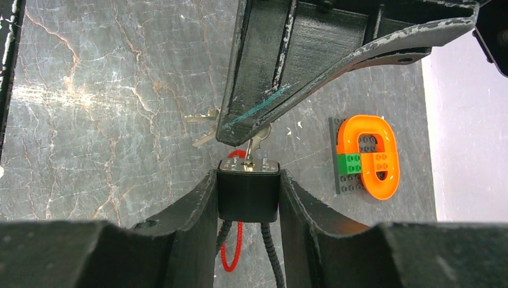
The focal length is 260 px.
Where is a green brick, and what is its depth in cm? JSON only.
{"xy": [348, 160], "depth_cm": 40.6}
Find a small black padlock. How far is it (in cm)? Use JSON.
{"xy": [247, 182], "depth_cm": 13.3}
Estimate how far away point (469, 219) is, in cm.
51.1
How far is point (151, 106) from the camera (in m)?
0.31
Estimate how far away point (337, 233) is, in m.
0.07
